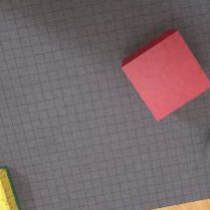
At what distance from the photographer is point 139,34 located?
0.327 meters

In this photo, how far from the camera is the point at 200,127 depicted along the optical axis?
347 mm

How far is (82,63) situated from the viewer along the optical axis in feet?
1.114

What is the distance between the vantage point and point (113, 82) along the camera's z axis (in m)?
0.342

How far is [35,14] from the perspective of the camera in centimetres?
33.0

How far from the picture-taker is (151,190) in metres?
0.370

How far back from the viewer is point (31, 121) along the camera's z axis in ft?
1.180
